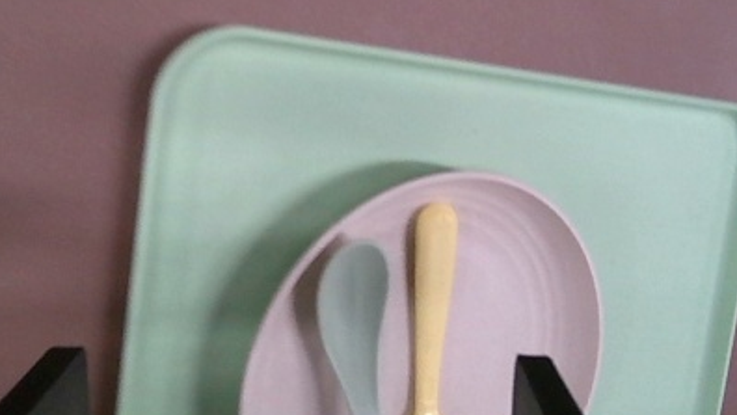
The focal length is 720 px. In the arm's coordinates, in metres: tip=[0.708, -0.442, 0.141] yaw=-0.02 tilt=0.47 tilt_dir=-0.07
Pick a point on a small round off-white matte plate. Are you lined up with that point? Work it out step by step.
Small round off-white matte plate: pixel (527, 302)
Where the gripper would land: (162, 246)
Gap right in the image ≈ 0.174 m
Gap up in the image ≈ -0.051 m
Image right, in the arm's axes = (cos(yaw), sin(yaw)) = (cos(-0.02), sin(-0.02)) = (1.000, -0.020)
Image up, in the arm's axes = (-sin(yaw), cos(yaw)) = (0.020, 1.000)
Move = gap right × image right + gap up × image up = 0.174 × (1.000, -0.020) + (-0.051) × (0.020, 1.000) = (0.173, -0.054) m
New position = tip + move = (0.708, -0.442) + (0.173, -0.054) = (0.881, -0.496) m
Length of the move = √(0.173² + (-0.054)²) = 0.181 m
Lined up (within 0.02 m)? 0.181 ≥ 0.02, so no
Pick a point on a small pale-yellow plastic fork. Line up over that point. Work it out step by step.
Small pale-yellow plastic fork: pixel (428, 358)
Where the gripper would land: (162, 246)
Gap right in the image ≈ 0.114 m
Gap up in the image ≈ -0.066 m
Image right, in the arm's axes = (cos(yaw), sin(yaw)) = (cos(-0.02), sin(-0.02)) = (1.000, -0.020)
Image up, in the arm's axes = (-sin(yaw), cos(yaw)) = (0.020, 1.000)
Move = gap right × image right + gap up × image up = 0.114 × (1.000, -0.020) + (-0.066) × (0.020, 1.000) = (0.113, -0.068) m
New position = tip + move = (0.708, -0.442) + (0.113, -0.068) = (0.821, -0.510) m
Length of the move = √(0.113² + (-0.068)²) = 0.132 m
Lined up before the move (within 0.02 m)? 0.132 ≥ 0.02, so no
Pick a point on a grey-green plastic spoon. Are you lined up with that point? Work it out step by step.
Grey-green plastic spoon: pixel (358, 374)
Where the gripper would land: (162, 246)
Gap right in the image ≈ 0.081 m
Gap up in the image ≈ -0.069 m
Image right, in the arm's axes = (cos(yaw), sin(yaw)) = (cos(-0.02), sin(-0.02)) = (1.000, -0.020)
Image up, in the arm's axes = (-sin(yaw), cos(yaw)) = (0.020, 1.000)
Move = gap right × image right + gap up × image up = 0.081 × (1.000, -0.020) + (-0.069) × (0.020, 1.000) = (0.080, -0.071) m
New position = tip + move = (0.708, -0.442) + (0.080, -0.071) = (0.788, -0.513) m
Length of the move = √(0.080² + (-0.071)²) = 0.107 m
Lined up (within 0.02 m)? 0.107 ≥ 0.02, so no
